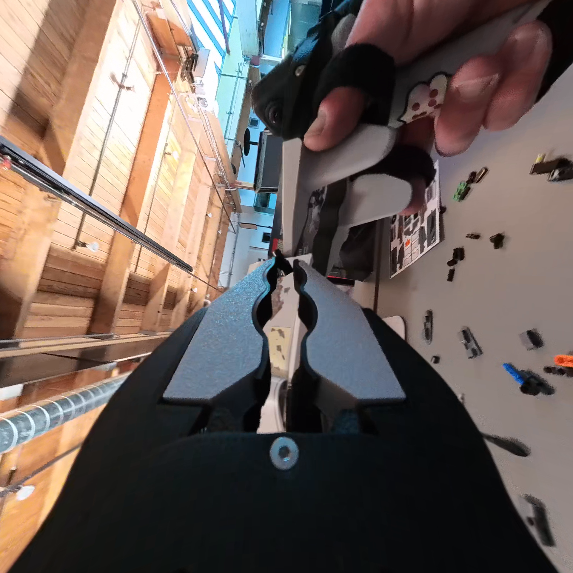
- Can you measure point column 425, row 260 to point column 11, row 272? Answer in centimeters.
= 319.8
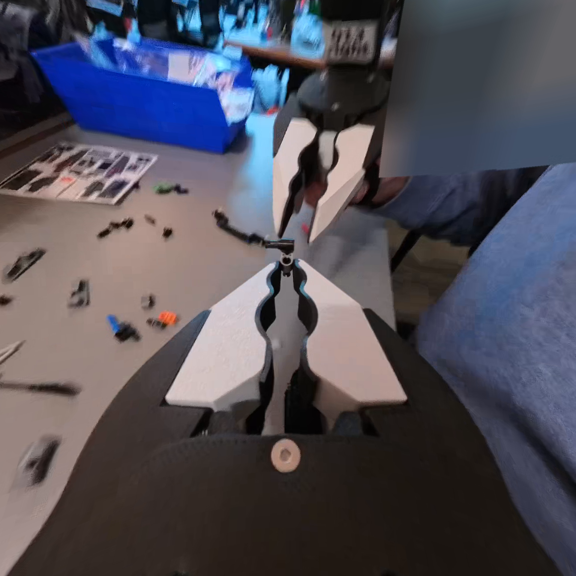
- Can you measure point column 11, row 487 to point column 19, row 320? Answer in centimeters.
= 13.6
